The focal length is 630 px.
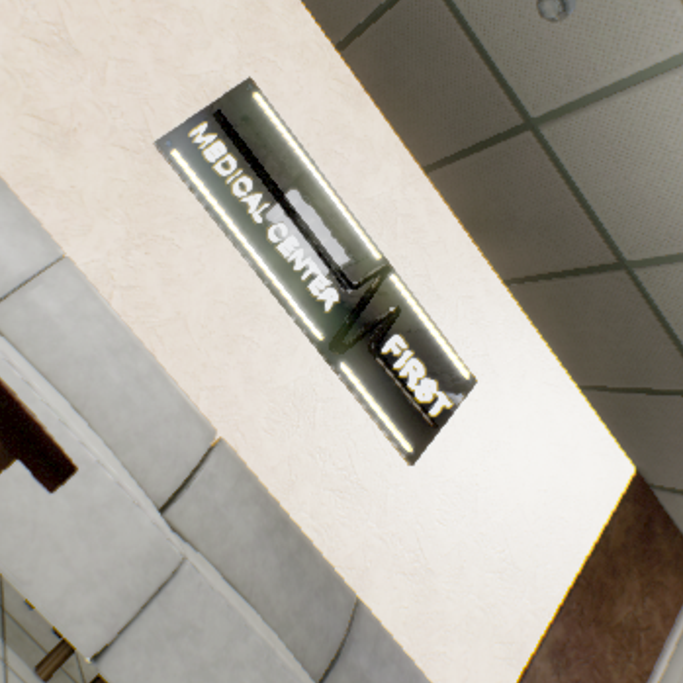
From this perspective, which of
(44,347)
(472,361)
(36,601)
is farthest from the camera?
(472,361)

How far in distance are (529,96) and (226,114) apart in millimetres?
1700

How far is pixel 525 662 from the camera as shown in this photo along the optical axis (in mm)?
4513

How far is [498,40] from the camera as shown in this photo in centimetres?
309

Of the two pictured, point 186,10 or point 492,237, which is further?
point 492,237

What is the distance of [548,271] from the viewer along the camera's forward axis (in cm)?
412

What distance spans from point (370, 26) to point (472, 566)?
3454mm

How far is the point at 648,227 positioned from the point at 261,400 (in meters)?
2.31

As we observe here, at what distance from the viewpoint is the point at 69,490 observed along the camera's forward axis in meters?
2.28

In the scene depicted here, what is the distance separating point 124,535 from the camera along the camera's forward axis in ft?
7.79

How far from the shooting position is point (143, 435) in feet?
9.90

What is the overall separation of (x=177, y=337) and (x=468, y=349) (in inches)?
79.3

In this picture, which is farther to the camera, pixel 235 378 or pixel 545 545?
pixel 545 545

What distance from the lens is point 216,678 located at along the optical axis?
254 cm

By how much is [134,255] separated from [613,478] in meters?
3.87

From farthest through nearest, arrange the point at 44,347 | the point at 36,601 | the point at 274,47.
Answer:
the point at 274,47, the point at 44,347, the point at 36,601

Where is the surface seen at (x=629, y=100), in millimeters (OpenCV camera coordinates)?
(1364, -1159, 2900)

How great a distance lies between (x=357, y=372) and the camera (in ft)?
12.7

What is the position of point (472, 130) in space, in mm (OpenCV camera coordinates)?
(784, -1289, 3652)

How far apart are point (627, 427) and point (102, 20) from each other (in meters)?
4.43

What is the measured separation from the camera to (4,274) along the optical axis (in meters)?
2.72

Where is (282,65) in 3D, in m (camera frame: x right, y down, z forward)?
(-0.37, -1.76, 3.72)
